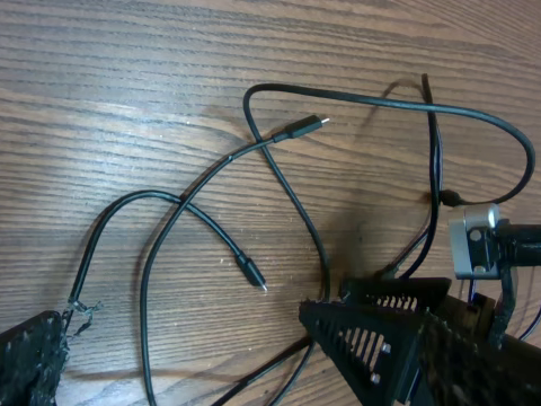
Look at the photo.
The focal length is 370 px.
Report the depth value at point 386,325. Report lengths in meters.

0.206 meters

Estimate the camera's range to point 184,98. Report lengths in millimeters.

228 millimeters

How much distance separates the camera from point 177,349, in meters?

0.240 meters

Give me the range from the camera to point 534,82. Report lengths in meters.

0.440 meters

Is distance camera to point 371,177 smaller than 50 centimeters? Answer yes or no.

yes

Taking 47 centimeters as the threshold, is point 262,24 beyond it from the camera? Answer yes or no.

no

